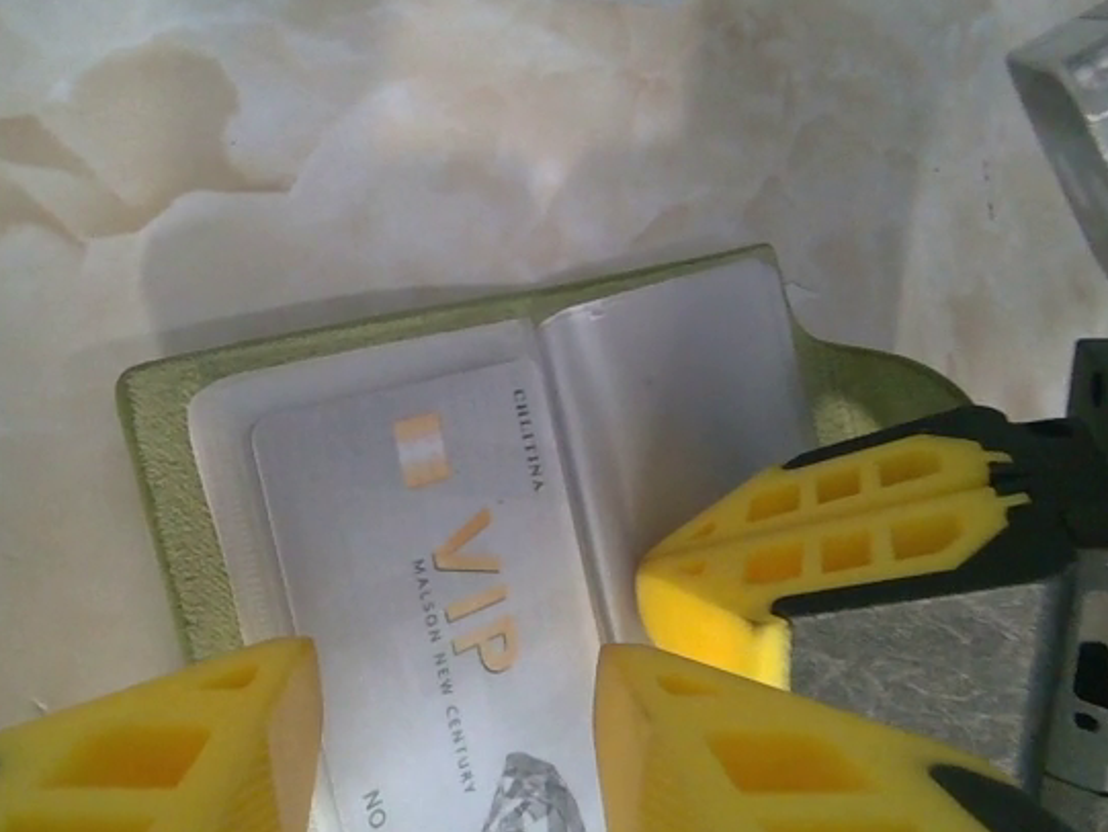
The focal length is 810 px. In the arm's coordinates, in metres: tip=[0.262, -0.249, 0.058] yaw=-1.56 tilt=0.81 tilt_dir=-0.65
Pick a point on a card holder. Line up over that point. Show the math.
Card holder: pixel (154, 484)
Spot straight below the gripper: (328, 640)
Error right in the picture ≈ -0.026 m
Error up in the picture ≈ 0.024 m
Picture right, in the arm's axes = (cos(yaw), sin(yaw)) = (cos(-1.56), sin(-1.56)) = (0.011, -1.000)
Picture up, in the arm's axes = (-sin(yaw), cos(yaw)) = (1.000, 0.011)
Move = error right × picture right + error up × picture up = -0.026 × (0.011, -1.000) + 0.024 × (1.000, 0.011) = (0.024, 0.026) m
Target = tip + move = (0.262, -0.249) + (0.024, 0.026) = (0.286, -0.223) m
Length of the move = √(0.024² + 0.026²) = 0.035 m
Already lined up (within 0.02 m)? 0.035 ≥ 0.02, so no
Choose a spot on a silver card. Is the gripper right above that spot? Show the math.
Silver card: pixel (424, 544)
Spot straight below the gripper: (328, 640)
Error right in the picture ≈ 0.016 m
Error up in the picture ≈ 0.015 m
Picture right, in the arm's axes = (cos(yaw), sin(yaw)) = (cos(-1.56), sin(-1.56)) = (0.011, -1.000)
Picture up, in the arm's axes = (-sin(yaw), cos(yaw)) = (1.000, 0.011)
Move = error right × picture right + error up × picture up = 0.016 × (0.011, -1.000) + 0.015 × (1.000, 0.011) = (0.015, -0.016) m
Target = tip + move = (0.262, -0.249) + (0.015, -0.016) = (0.277, -0.265) m
Length of the move = √(0.015² + (-0.016)²) = 0.022 m
Lined up (within 0.02 m)? 0.022 ≥ 0.02, so no
